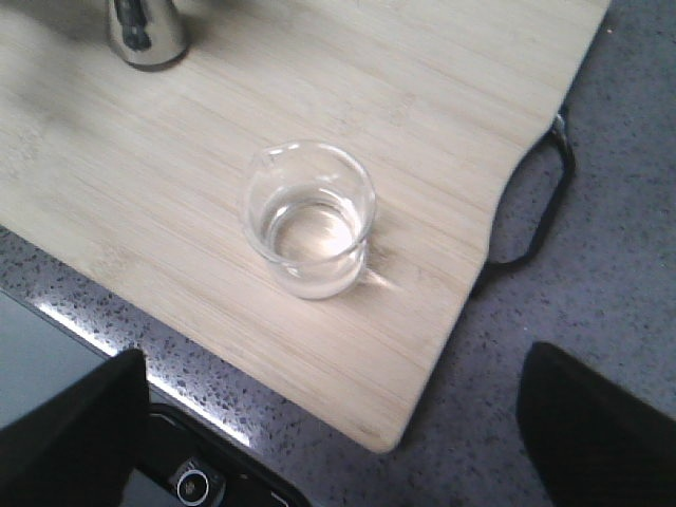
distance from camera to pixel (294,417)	23.0 cm.
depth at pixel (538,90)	26.8 cm.
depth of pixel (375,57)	27.4 cm.
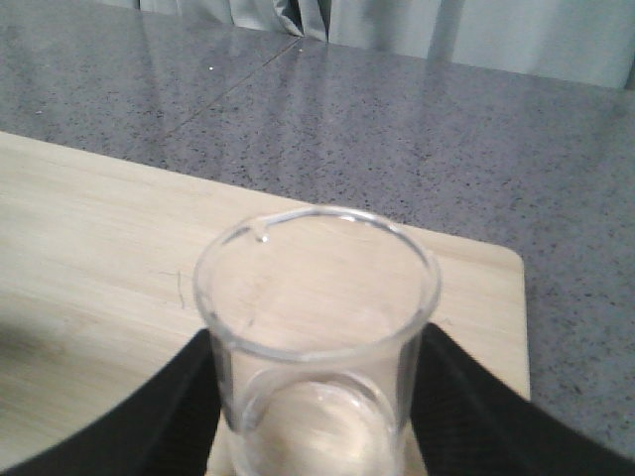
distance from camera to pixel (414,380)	11.1 cm.
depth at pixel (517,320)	17.9 cm.
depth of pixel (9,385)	14.4 cm.
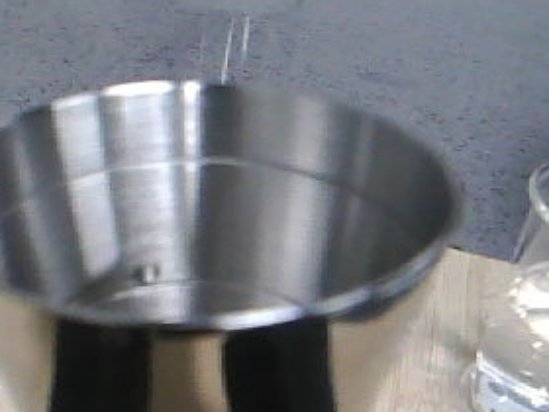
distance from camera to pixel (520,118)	46.3 cm.
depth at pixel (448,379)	25.8 cm.
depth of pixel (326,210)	10.3 cm.
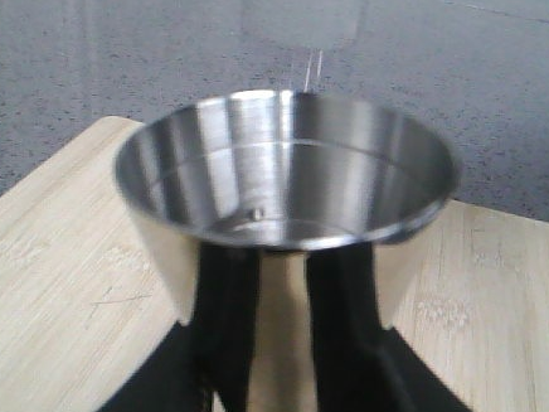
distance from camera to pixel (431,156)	9.0 cm.
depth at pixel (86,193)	27.5 cm.
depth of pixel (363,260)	7.0 cm.
